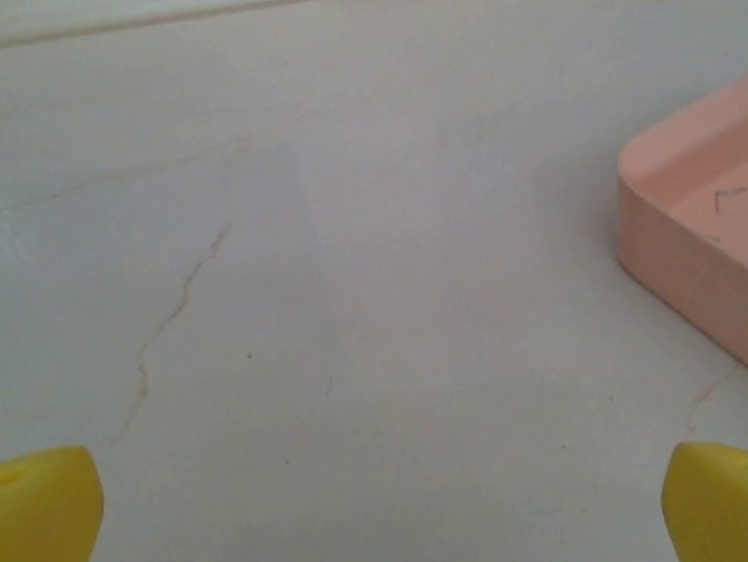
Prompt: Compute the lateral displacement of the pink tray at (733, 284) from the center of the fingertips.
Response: Right by 0.104 metres.

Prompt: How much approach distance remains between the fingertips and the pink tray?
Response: Roughly 0.087 metres.

